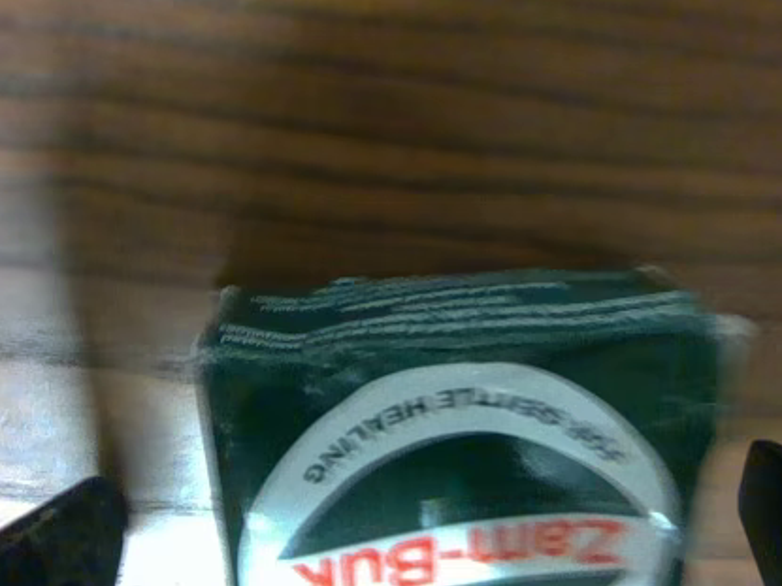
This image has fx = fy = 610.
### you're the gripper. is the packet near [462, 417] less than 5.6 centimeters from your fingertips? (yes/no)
Yes

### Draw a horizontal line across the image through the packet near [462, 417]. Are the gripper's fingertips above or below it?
Below

